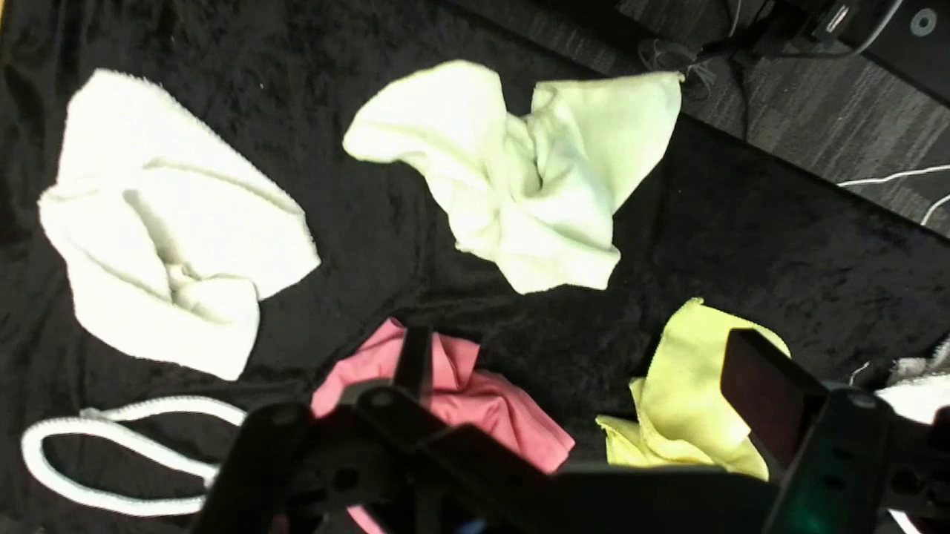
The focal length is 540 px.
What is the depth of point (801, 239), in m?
0.44
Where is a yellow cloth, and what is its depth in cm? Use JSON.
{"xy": [691, 431], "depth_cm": 42.2}
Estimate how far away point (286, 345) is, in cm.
48.1
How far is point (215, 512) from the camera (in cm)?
8.2
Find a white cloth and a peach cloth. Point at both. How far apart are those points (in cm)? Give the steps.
White cloth: at (176, 231), depth ≈ 42.8 cm
Peach cloth: at (476, 397), depth ≈ 43.9 cm
Difference in the image plane ≈ 27.2 cm
Depth difference = 43.9 - 42.8 = 1.1 cm
Total distance = √(difference in the image plane² + depth difference²) = √(27.2² + 1.1²) = 27.2 cm
